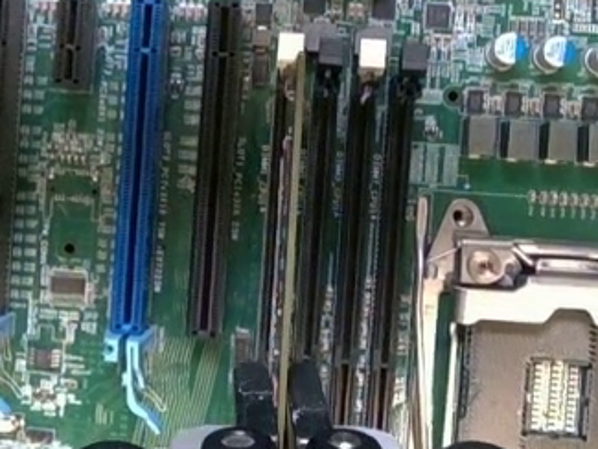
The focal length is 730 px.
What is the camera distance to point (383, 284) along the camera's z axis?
0.200 m

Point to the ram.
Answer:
(286, 264)

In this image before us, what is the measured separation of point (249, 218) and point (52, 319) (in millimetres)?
62

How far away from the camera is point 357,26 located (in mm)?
199

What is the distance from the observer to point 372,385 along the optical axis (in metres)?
0.201

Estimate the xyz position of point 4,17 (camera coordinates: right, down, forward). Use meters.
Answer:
(-0.080, -0.056, 0.186)

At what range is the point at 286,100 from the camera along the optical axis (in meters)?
0.194

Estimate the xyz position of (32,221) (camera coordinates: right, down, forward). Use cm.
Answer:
(-7.5, -0.1, 19.8)

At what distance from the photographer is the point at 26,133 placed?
196 millimetres

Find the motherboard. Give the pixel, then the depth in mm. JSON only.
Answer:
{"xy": [70, 208], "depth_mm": 198}

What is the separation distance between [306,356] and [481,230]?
5.8 centimetres

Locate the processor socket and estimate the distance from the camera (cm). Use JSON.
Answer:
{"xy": [558, 367], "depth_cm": 20.4}

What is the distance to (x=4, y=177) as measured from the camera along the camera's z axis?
0.633 ft

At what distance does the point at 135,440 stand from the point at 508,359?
0.104 m

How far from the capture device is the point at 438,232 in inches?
7.93

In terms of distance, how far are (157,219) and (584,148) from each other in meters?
0.116

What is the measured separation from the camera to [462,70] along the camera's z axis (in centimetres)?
20.0
